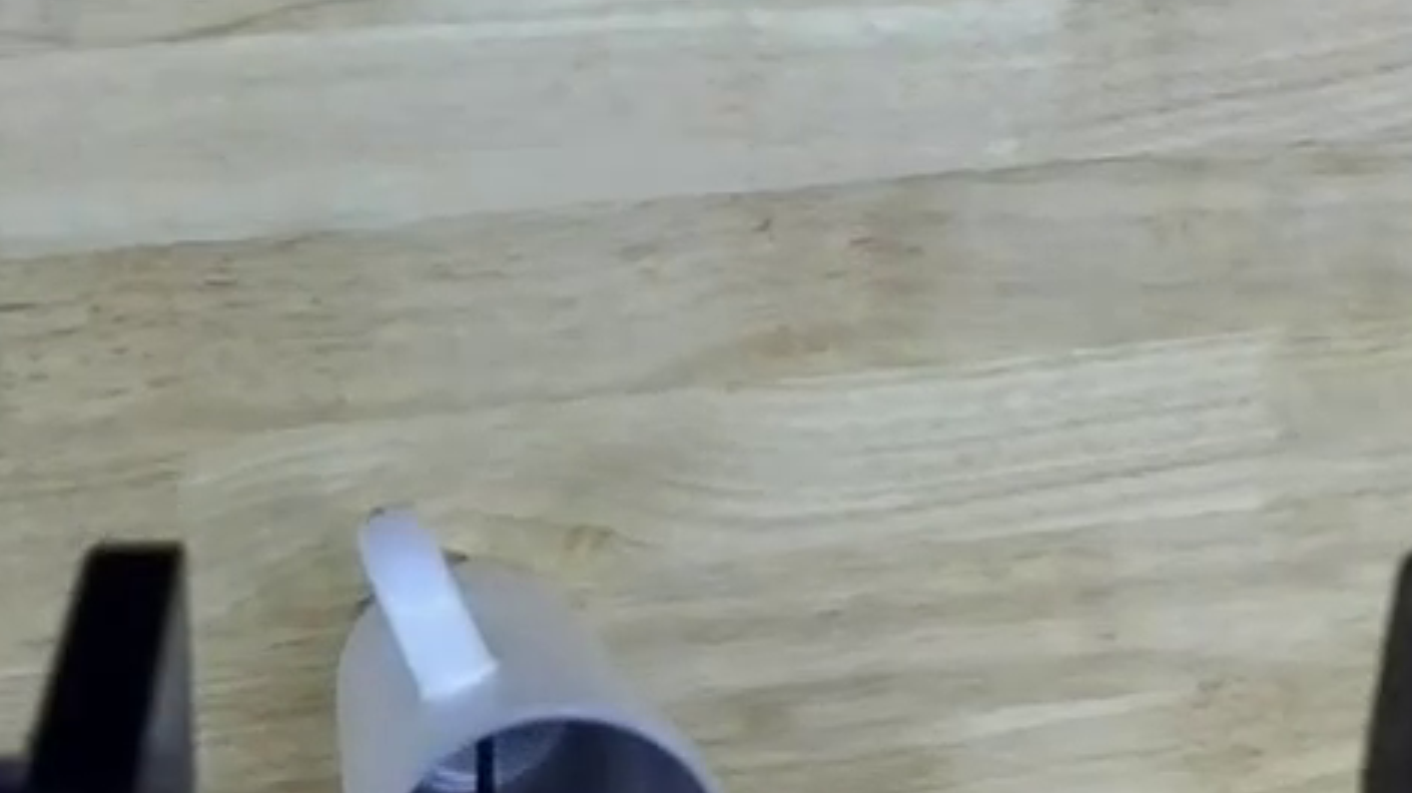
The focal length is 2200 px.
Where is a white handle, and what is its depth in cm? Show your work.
Pixel: (416, 596)
Opposite edges: (377, 515), (464, 689)
Size in the image = √((464 - 377)² + (689 - 515)²) = 195 px
True size ≈ 4.3 cm
Distance = focal length × true size / size in the image = 2200 × 4.3 / 195 = 48.5 cm
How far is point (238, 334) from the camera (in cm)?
56.6
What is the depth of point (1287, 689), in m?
0.63
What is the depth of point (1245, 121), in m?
0.58
